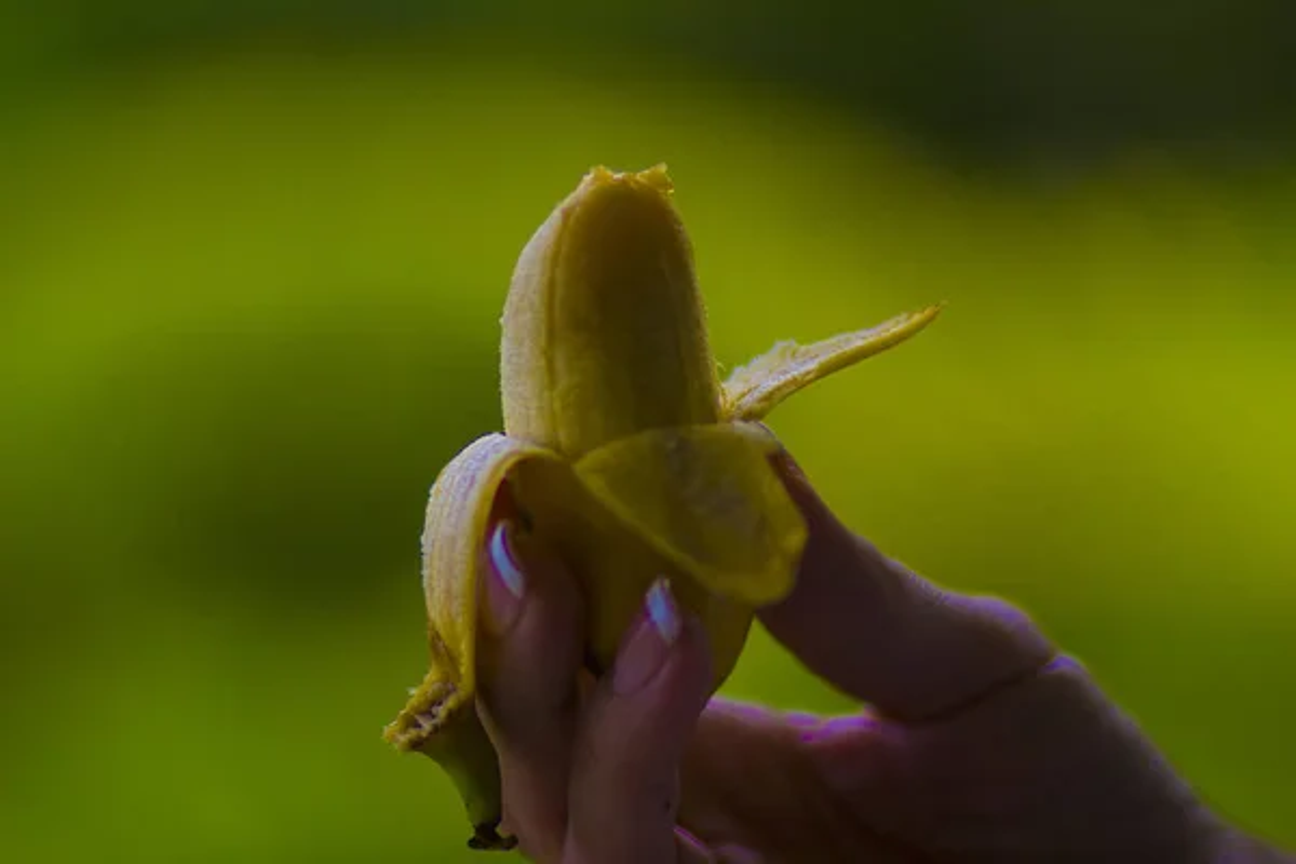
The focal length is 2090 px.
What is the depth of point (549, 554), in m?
0.377
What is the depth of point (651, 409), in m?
0.377
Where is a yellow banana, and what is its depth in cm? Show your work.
Location: (614, 459)
Edges: (471, 841), (666, 173)
Apparent span = √((666 - 471)² + (841 - 173)²) = 696 px
Physical span ≈ 12.5 cm
Depth = focal length · physical span / apparent span = 2090 · 12.5 / 696 = 37.5 cm
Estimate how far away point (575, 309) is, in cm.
37.7
